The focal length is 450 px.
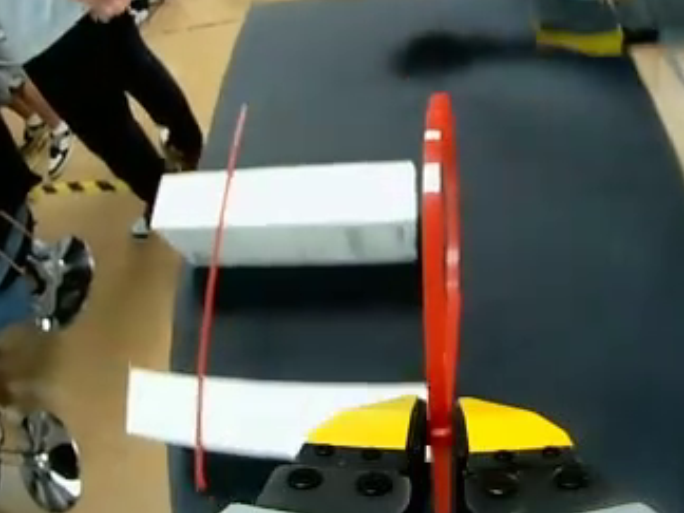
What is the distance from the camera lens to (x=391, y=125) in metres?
0.588

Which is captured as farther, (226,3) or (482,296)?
(226,3)

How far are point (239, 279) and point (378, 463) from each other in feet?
1.548

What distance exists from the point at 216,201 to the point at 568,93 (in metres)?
0.516

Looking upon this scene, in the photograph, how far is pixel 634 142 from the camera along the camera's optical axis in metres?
0.526

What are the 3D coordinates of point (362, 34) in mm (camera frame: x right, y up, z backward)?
(21, 362, -674)

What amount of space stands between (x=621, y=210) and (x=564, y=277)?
5.21 inches

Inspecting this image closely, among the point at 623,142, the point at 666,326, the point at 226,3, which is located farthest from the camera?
the point at 226,3

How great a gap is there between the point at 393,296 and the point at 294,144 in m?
0.252

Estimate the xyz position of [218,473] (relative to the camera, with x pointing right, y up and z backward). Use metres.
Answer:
(-0.148, -0.240, -0.446)

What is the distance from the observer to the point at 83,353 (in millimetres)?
1393

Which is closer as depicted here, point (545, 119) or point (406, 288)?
point (406, 288)

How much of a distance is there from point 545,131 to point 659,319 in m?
0.299

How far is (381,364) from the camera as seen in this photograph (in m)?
0.468

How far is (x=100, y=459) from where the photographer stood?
4.089 feet

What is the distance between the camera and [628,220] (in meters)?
0.483

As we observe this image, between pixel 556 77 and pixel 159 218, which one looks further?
pixel 556 77

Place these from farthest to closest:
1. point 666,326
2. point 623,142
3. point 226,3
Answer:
point 226,3 > point 623,142 > point 666,326

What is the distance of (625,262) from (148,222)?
1476 mm

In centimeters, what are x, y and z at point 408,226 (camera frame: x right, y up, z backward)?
(6.3, 2.8, -42.1)

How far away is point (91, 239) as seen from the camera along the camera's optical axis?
5.131 feet

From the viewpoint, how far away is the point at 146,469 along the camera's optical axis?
1.216 m

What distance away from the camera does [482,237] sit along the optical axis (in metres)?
0.506
